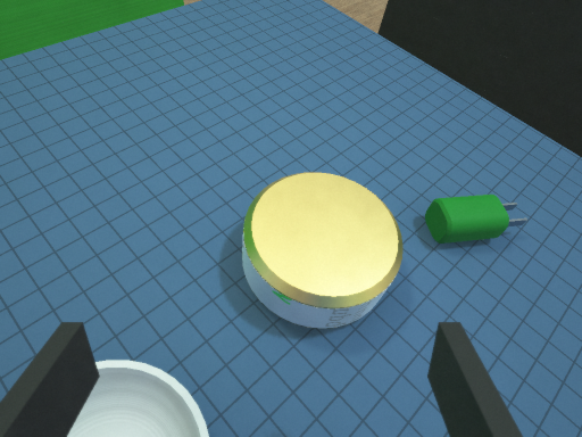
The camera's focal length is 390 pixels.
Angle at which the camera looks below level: 53 deg
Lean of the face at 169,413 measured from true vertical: 40 deg
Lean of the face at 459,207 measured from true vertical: 89 deg
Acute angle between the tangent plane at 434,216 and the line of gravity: 0 deg
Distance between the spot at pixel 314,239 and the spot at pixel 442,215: 9.0 centimetres
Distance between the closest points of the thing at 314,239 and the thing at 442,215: 3.7 centimetres
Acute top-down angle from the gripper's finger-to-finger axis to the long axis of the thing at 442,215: 11 deg
